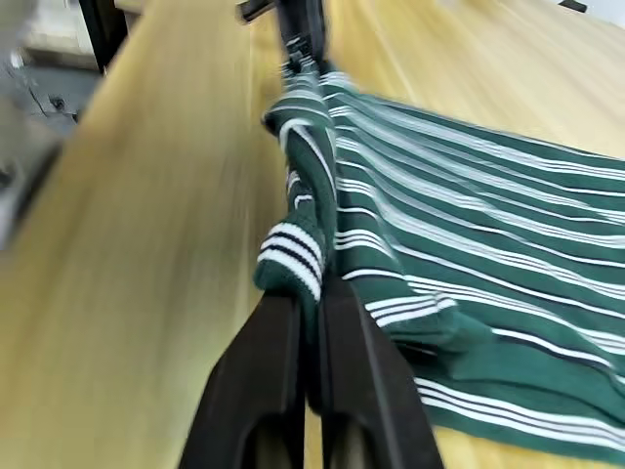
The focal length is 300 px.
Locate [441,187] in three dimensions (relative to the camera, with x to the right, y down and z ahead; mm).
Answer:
(90, -45, 206)

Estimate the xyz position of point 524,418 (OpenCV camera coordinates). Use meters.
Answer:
(0.091, 0.071, 0.127)

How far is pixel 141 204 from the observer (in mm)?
170

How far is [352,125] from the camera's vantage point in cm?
22.9

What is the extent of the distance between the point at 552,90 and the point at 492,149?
0.690 ft

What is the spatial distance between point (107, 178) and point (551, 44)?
2.236 feet

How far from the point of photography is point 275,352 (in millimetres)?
61

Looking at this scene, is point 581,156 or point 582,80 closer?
point 581,156

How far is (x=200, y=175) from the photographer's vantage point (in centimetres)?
18.9

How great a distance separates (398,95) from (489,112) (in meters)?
0.09

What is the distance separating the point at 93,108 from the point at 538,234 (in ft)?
1.03

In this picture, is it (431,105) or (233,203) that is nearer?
(233,203)

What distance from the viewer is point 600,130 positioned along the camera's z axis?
312 mm

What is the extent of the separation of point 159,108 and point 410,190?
19.1 centimetres

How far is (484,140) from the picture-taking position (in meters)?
0.25

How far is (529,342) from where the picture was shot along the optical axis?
0.462ft

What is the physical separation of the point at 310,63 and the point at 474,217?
0.16 m

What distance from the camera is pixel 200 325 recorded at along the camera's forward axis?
0.14 metres

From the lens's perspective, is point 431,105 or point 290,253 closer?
point 290,253

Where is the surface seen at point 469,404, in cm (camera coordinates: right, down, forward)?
(6.8, 6.6, 12.9)

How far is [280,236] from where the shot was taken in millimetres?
80

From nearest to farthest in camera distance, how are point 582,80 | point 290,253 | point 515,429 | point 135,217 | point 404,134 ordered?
point 290,253 → point 515,429 → point 135,217 → point 404,134 → point 582,80

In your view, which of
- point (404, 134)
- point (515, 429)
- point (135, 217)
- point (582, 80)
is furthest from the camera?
point (582, 80)
